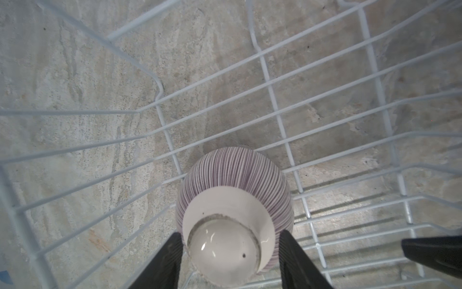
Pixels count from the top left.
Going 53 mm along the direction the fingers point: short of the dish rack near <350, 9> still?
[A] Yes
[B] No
A
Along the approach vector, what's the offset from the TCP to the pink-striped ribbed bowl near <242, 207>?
0.7 in
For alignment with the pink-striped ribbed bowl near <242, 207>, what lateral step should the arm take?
0.4 in to the right
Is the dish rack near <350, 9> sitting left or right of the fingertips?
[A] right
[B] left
A
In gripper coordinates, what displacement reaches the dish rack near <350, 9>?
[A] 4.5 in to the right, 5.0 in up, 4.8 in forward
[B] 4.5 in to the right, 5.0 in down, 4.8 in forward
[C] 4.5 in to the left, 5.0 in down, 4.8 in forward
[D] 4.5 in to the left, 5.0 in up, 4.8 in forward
A
